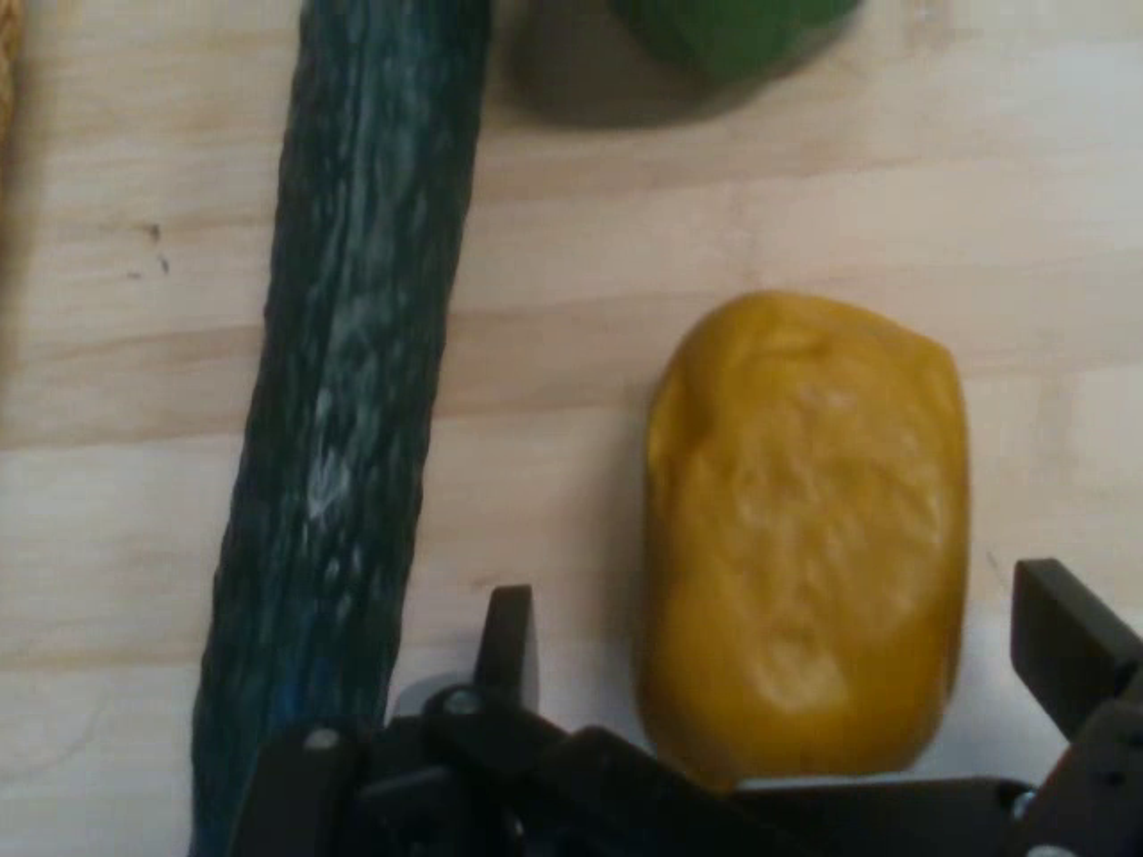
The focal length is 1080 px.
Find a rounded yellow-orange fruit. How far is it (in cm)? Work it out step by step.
Position in the image: (808, 445)
Opposite edges: (646, 536), (966, 550)
Apparent size = √((966 − 646)² + (550 − 536)²) = 320 px
True size ≈ 4.7 cm
Distance = focal length × true size / apparent size = 1080 × 4.7 / 320 = 15.9 cm
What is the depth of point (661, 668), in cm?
16.2
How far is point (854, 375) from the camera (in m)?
0.16
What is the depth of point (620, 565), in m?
0.21
